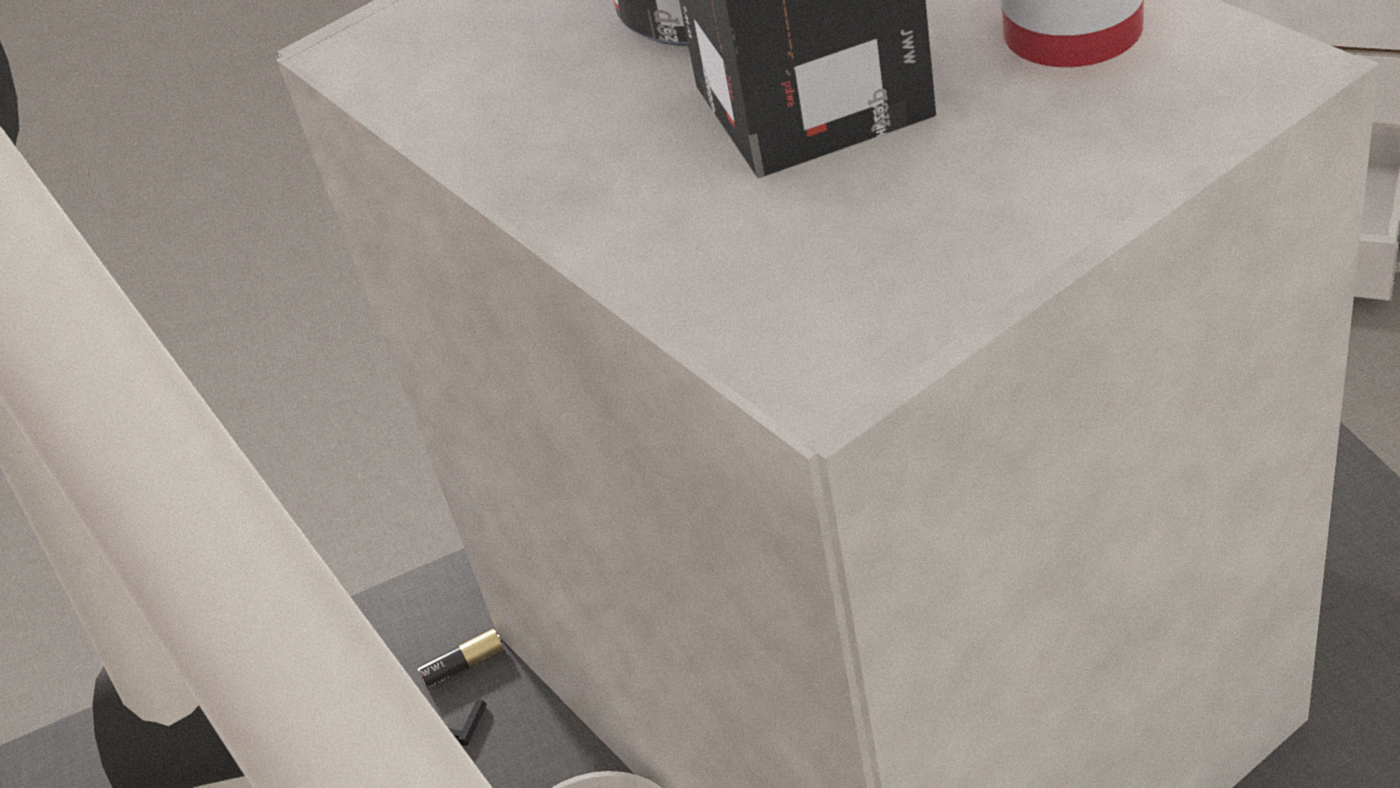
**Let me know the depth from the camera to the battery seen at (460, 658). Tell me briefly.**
Looks like 1.069 meters.

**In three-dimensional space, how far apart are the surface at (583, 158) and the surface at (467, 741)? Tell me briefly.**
Close to 0.438 meters.

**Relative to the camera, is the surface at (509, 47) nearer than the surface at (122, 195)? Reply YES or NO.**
YES

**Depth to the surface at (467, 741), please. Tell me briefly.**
I'd estimate 1.034 meters.

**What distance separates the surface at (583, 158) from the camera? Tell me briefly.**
Around 0.718 meters.

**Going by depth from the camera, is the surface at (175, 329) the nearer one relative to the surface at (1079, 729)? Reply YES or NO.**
NO

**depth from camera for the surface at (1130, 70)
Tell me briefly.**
The camera is 0.700 meters from the surface at (1130, 70).

